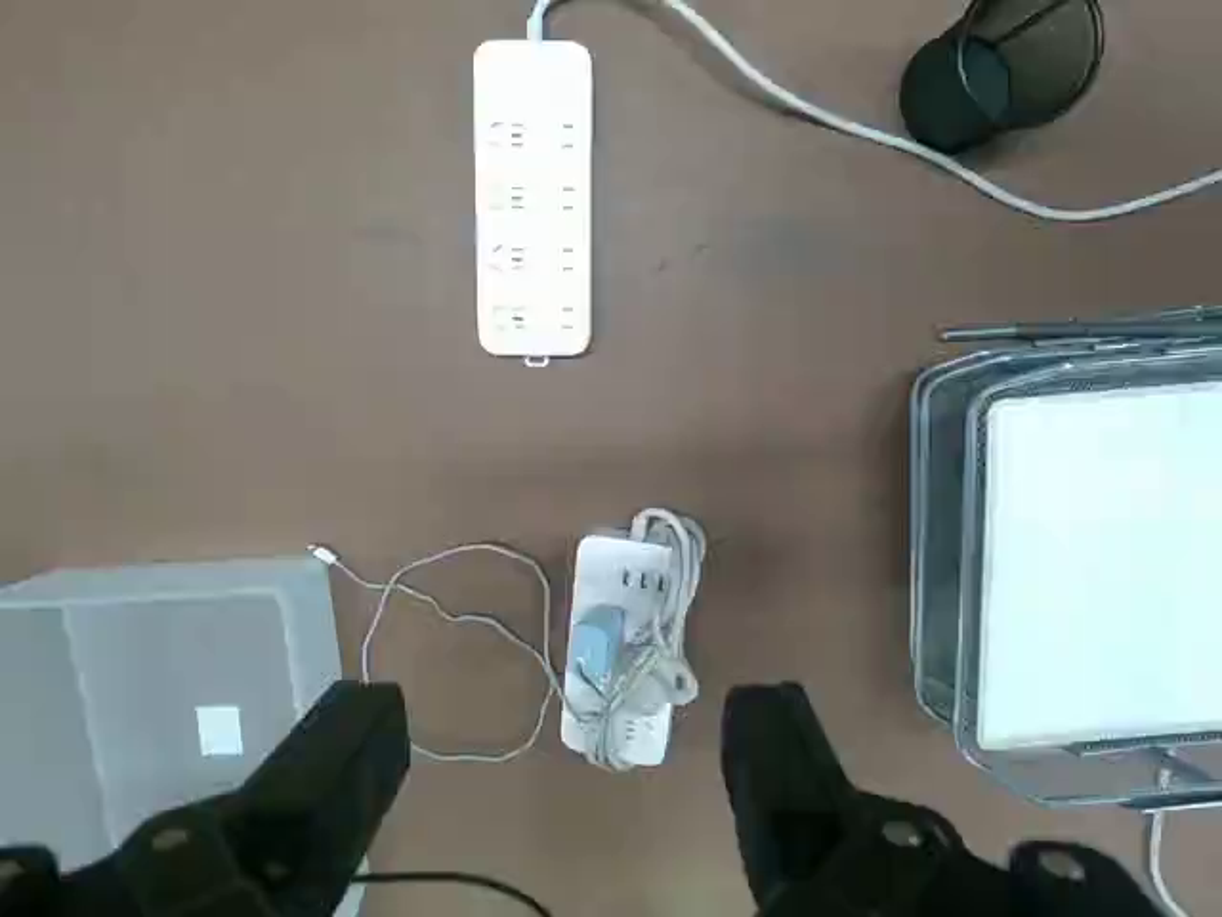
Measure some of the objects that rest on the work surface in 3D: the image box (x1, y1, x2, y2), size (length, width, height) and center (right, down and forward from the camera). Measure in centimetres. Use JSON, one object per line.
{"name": "white power strip", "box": [561, 510, 705, 770], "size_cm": [20.1, 9.8, 8.3], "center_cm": [1.5, 14.3, 56.5]}

